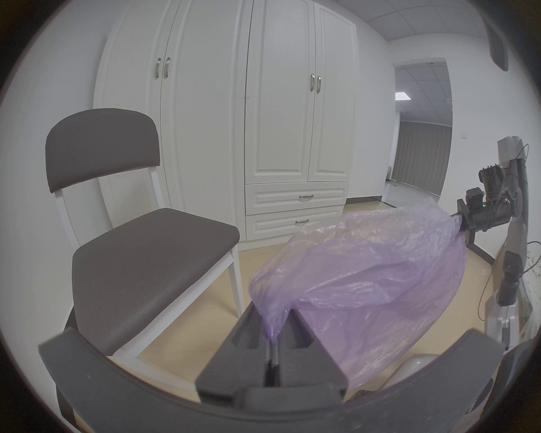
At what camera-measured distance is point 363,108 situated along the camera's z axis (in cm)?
136.8

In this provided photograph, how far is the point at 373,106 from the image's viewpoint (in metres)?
1.40

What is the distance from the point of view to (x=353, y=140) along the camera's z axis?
0.89m

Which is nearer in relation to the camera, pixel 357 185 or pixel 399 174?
pixel 357 185

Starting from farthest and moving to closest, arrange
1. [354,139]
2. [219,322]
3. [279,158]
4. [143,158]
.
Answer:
[354,139] → [279,158] → [219,322] → [143,158]

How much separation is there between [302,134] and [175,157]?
0.68m

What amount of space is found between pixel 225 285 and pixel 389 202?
291.5 centimetres

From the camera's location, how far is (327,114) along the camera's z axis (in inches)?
29.29

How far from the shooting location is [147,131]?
1.171ft

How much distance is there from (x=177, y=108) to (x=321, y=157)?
833 millimetres

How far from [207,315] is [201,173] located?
2.156ft

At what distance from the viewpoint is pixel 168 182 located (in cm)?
61.6

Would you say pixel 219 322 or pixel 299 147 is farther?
pixel 299 147

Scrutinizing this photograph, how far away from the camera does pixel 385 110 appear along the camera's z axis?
4.881 ft

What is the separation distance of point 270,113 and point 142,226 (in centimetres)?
73.5

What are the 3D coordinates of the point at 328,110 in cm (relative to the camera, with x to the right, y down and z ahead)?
(35.3, -65.4, 73.4)

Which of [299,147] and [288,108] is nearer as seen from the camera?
[288,108]

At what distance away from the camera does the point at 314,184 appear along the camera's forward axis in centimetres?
91.8

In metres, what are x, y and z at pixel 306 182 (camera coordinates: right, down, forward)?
(0.230, -0.217, 0.893)

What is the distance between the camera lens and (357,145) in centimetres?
156.3

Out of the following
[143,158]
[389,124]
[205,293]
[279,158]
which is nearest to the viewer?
[143,158]

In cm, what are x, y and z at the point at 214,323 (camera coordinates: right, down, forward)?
(-22.9, 43.9, 49.7)

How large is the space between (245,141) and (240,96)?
0.738ft
